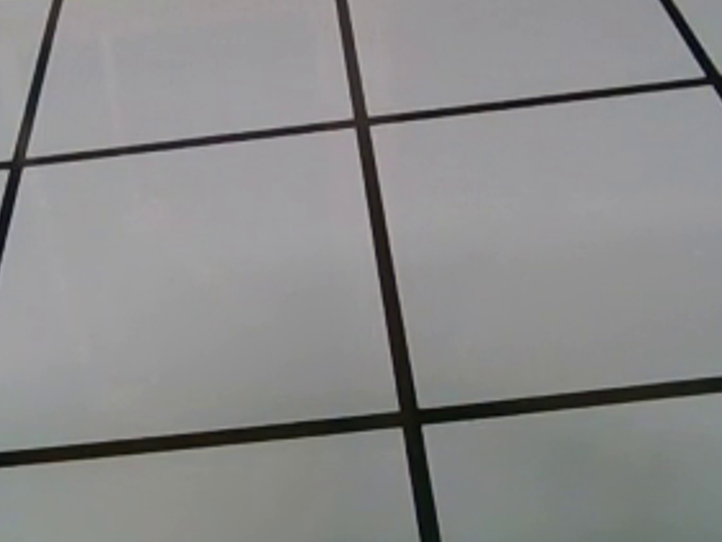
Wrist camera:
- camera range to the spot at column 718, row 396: 0.220 metres
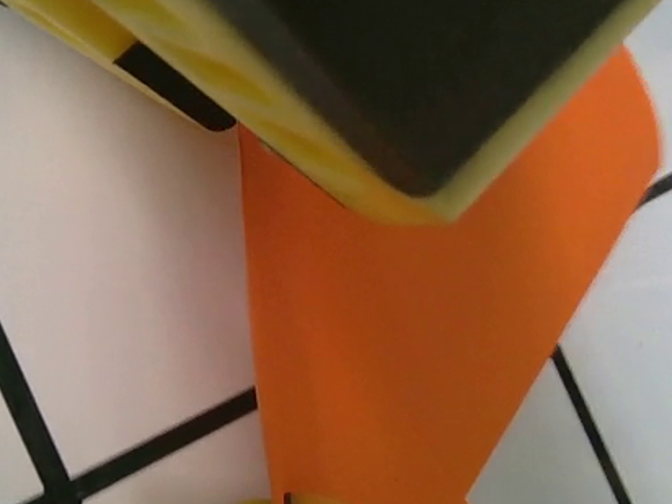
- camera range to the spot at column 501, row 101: 0.042 metres
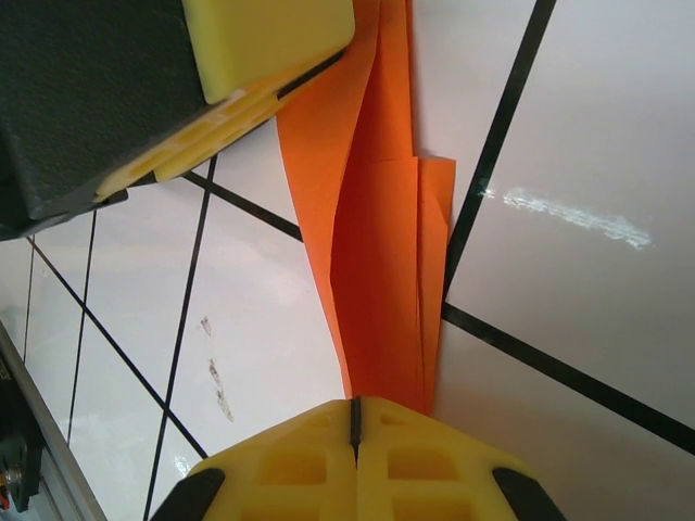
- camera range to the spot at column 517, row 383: 0.089 metres
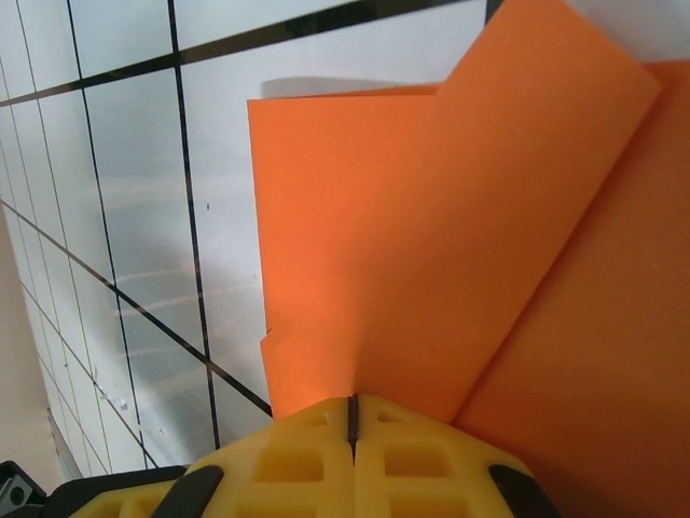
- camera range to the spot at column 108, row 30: 0.156 metres
